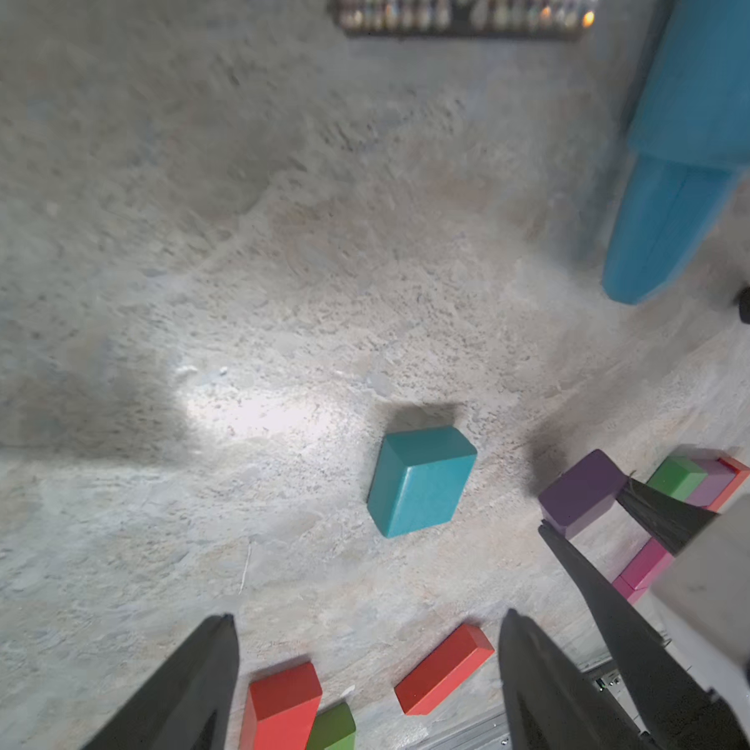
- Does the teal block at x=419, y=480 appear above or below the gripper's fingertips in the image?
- above
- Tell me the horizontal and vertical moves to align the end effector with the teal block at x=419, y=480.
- right: 0.015 meters and up: 0.006 meters
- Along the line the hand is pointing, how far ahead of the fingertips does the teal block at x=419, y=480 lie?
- 0.043 meters
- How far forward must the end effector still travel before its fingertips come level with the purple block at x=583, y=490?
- 0.081 meters
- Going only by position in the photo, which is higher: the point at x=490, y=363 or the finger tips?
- the point at x=490, y=363
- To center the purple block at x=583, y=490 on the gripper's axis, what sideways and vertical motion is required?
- right: 0.092 meters and down: 0.029 meters
